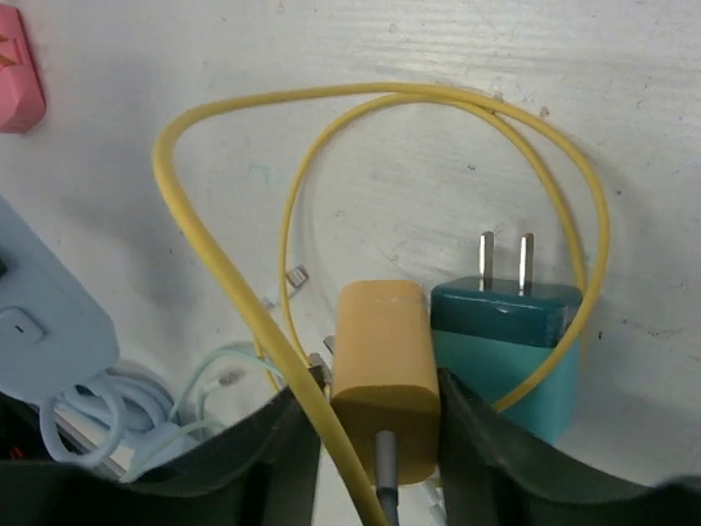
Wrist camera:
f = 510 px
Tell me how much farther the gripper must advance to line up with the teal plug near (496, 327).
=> 0.7 cm
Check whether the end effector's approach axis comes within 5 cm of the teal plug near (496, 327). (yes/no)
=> Yes
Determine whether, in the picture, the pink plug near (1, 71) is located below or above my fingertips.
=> Above
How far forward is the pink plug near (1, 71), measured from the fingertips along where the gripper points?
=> 21.2 cm
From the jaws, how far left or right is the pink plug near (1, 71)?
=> Left 21.7 cm
